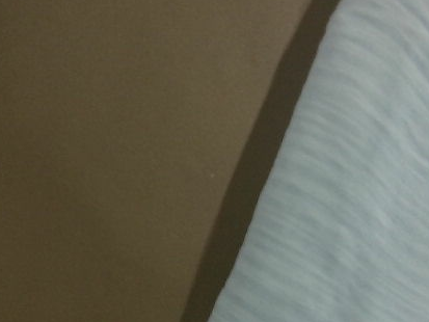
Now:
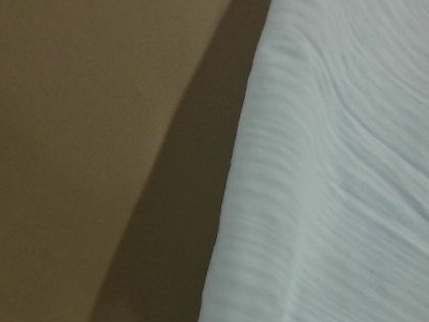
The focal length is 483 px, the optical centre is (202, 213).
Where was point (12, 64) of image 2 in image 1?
[65, 41]
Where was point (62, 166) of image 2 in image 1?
[128, 169]
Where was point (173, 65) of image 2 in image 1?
[263, 38]
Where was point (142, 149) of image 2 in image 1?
[226, 144]
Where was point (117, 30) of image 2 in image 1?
out of view
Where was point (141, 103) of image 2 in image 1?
[224, 86]
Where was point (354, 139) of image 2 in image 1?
out of view
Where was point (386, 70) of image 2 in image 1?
out of view
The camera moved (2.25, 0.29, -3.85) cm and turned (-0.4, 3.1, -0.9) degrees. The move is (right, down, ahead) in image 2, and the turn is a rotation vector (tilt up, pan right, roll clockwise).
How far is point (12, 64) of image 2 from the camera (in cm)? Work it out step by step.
Same point in image 1: (65, 41)
Lens distortion: small
Without the rotation = (65, 41) rotated by (0.4, -3.1, 0.9) degrees = (39, 32)
Shift in y = 32 − 64 = -32 px
Pixels from centre = 32 − 213 = -181 px
Depth = (focal length × move down − pixels from centre × move ahead) / shift = (483 × 0.29 − (-181) × (-3.85)) / (-32) = (140.07 − 696.85) / (-32) = -556.78 / (-32) = 17.4 cm
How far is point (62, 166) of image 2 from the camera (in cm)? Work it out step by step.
Same point in image 1: (128, 169)
Lens distortion: small
Without the rotation = (128, 169) rotated by (0.4, -3.1, 0.9) degrees = (102, 164)
Shift in x = 102 − 62 = 40 px
Pixels from centre = 102 − 202 = -100 px
Depth = (focal length × move right − pixels from centre × move ahead) / shift = (483 × 2.25 − (-100) × (-3.85)) / 40 = (1086.75 − 385) / 40 = 701.75 / 40 = 17.5 cm
